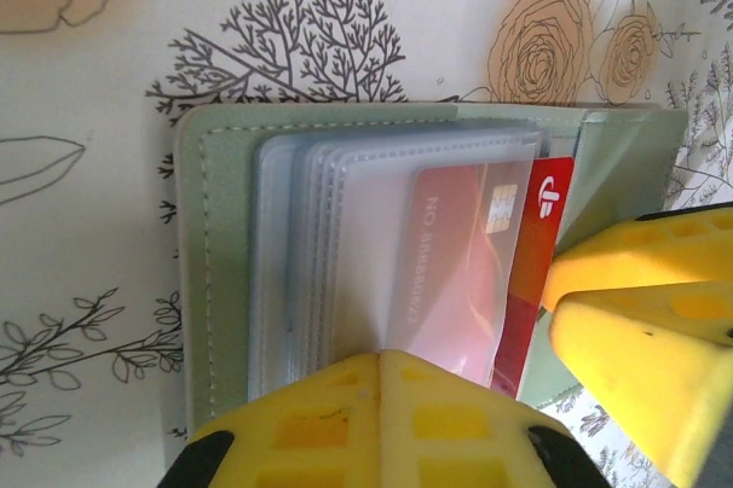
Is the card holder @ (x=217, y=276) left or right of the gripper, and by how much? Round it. 3 cm left
